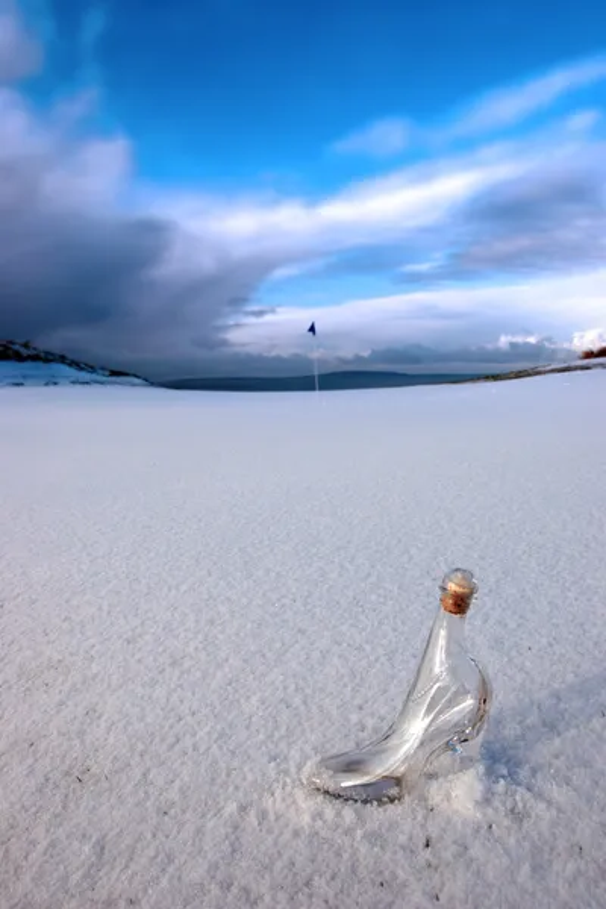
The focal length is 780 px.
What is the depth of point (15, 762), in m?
0.528
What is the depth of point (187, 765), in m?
0.521
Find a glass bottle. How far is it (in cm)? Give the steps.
Pixel: (424, 714)
Opposite edges: (370, 799), (476, 587)
Size in pixels = √((476 − 370)² + (799 − 587)²) = 237 px
Physical size ≈ 14.5 cm
Distance = focal length × physical size / size in pixels = 780 × 14.5 / 237 = 47.7 cm
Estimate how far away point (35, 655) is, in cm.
66.3
